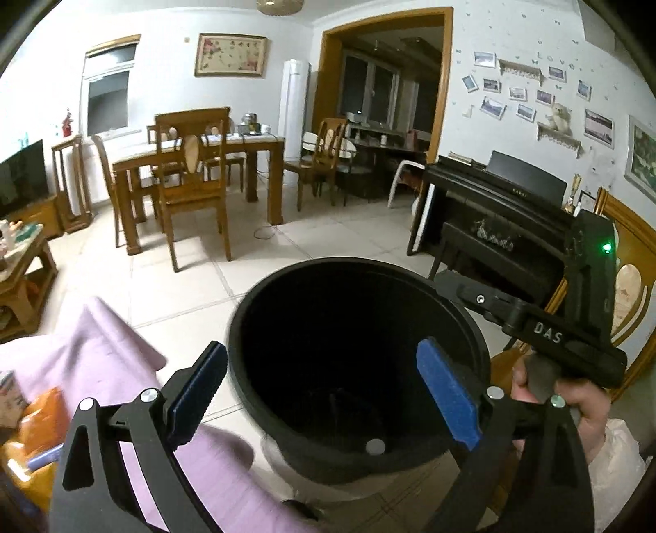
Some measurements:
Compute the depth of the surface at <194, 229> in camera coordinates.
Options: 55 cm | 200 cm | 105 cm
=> 200 cm
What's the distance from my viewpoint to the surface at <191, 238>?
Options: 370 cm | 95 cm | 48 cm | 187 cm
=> 187 cm
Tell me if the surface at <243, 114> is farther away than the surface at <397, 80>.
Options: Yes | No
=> No
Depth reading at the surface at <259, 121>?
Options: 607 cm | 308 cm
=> 308 cm
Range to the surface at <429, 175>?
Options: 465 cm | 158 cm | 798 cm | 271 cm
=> 158 cm
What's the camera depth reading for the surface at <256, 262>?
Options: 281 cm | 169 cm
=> 169 cm
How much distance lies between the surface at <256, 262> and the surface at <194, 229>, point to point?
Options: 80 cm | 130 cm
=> 80 cm
